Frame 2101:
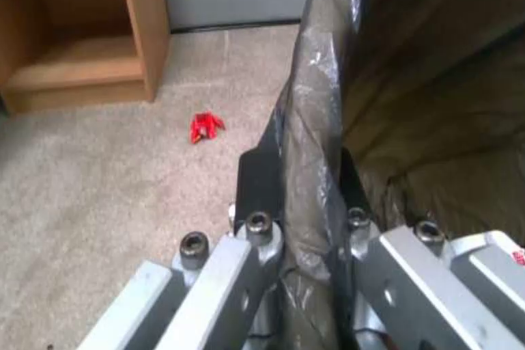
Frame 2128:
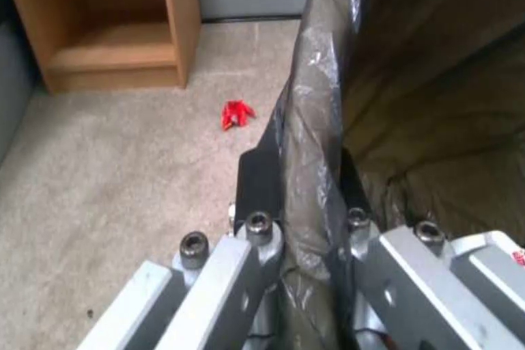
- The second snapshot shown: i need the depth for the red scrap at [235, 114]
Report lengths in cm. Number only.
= 85.4
